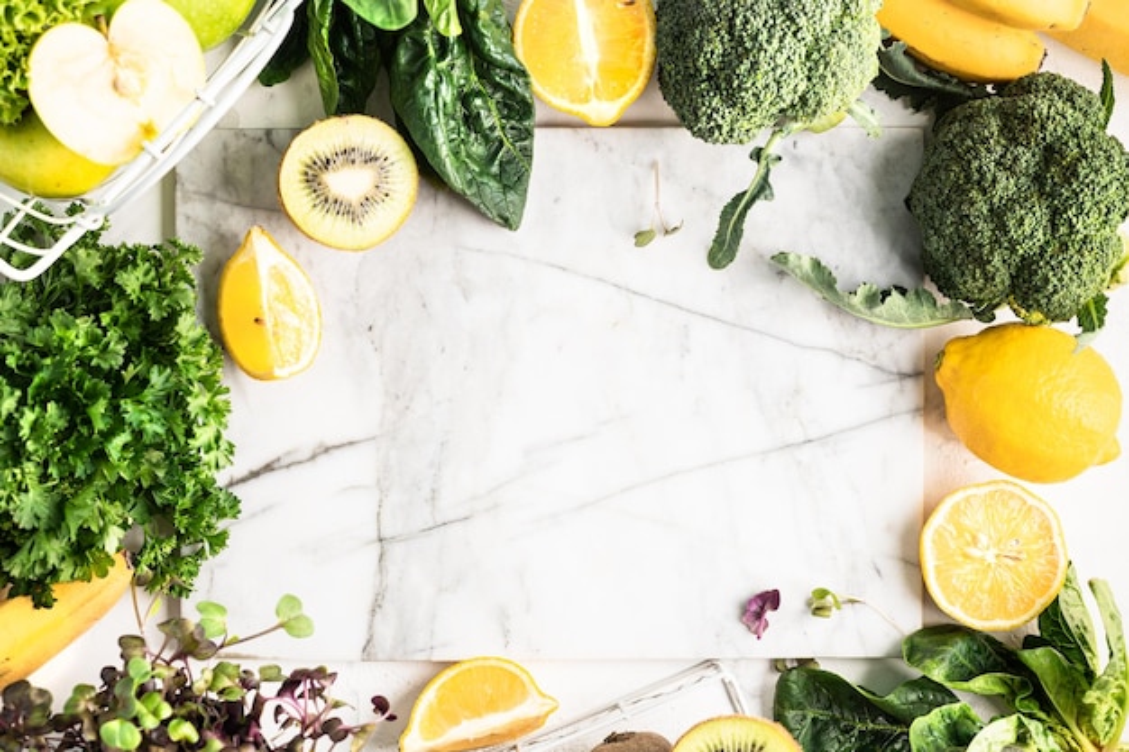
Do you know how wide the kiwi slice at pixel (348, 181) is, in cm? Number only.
5.3
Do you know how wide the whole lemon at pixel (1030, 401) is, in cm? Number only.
5.9
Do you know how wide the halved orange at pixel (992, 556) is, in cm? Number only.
6.0
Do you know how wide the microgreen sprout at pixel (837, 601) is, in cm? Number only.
1.1
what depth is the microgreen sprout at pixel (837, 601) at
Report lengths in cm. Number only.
79.0
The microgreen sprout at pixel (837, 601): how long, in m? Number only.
0.041
